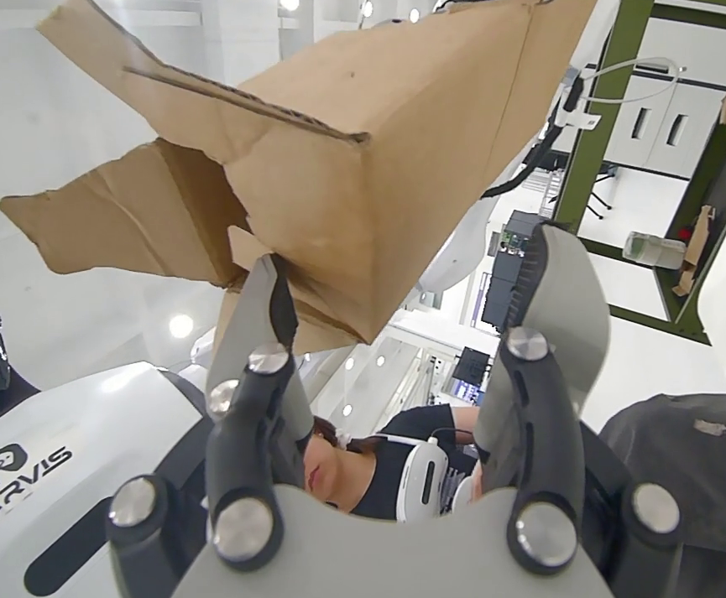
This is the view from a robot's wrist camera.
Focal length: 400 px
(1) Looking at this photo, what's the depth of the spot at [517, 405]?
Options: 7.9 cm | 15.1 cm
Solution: 7.9 cm
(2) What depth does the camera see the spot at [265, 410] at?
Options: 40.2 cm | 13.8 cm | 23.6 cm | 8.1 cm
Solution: 8.1 cm
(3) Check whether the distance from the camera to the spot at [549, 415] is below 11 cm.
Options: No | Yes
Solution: Yes
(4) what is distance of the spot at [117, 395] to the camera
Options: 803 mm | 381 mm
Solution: 381 mm
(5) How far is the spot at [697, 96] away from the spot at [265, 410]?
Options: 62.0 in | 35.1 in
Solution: 62.0 in
